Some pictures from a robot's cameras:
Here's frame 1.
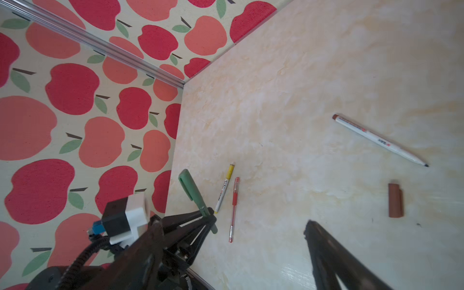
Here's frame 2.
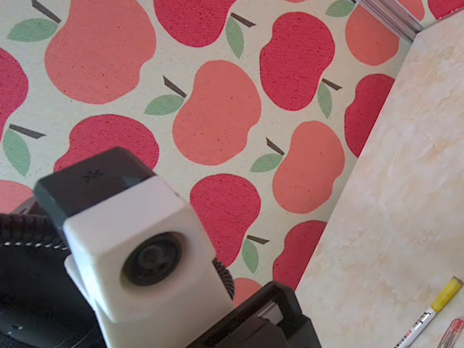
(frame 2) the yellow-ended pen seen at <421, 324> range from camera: 353 millimeters.
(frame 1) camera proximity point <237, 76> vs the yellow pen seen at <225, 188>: The yellow pen seen at <225, 188>.
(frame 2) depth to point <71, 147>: 760 millimeters.
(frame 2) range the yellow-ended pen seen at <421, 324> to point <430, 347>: 24 millimeters.
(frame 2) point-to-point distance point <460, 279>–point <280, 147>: 498 millimeters.
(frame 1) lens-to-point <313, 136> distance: 322 millimeters.
